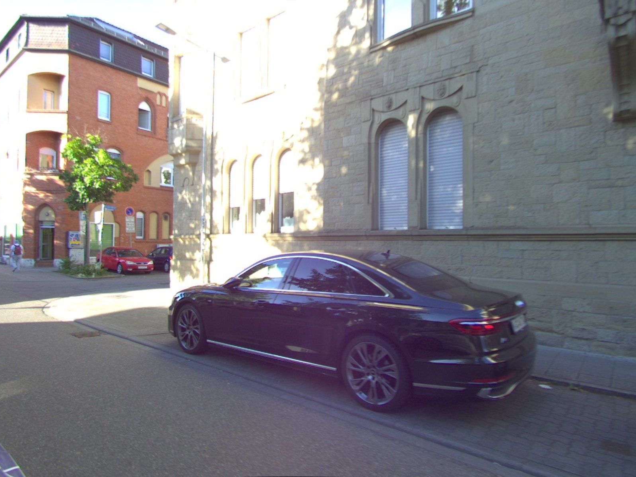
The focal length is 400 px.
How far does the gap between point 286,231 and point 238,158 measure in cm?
257

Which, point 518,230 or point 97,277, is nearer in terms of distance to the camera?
point 518,230

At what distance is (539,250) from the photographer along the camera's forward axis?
6128 mm

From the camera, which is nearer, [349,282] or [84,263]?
[349,282]

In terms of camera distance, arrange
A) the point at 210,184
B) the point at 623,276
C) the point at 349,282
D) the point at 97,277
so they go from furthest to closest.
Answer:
the point at 97,277
the point at 210,184
the point at 623,276
the point at 349,282

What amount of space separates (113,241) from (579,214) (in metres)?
26.6

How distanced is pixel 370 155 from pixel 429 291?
4.62 m

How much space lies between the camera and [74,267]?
23563 mm

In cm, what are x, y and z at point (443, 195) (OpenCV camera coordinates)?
(223, -74, 727)

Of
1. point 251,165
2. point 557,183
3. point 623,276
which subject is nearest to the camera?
point 623,276

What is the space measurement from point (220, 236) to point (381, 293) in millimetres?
8061

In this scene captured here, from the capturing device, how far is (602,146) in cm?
571

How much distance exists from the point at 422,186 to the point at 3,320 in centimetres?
900

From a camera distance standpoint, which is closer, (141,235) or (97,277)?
(97,277)

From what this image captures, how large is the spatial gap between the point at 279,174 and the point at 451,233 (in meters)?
4.90

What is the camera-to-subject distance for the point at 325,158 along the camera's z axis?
8607 mm

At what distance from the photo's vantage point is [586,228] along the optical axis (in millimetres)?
5730

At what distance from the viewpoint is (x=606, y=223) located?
5.65 metres

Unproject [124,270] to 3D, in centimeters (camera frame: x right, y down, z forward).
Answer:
(-1029, 164, 2048)

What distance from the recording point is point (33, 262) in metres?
23.3

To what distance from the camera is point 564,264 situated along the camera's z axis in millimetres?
5932

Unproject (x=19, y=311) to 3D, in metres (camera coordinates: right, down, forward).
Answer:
(-7.29, 1.73, 9.26)

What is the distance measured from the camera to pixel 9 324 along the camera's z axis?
768cm
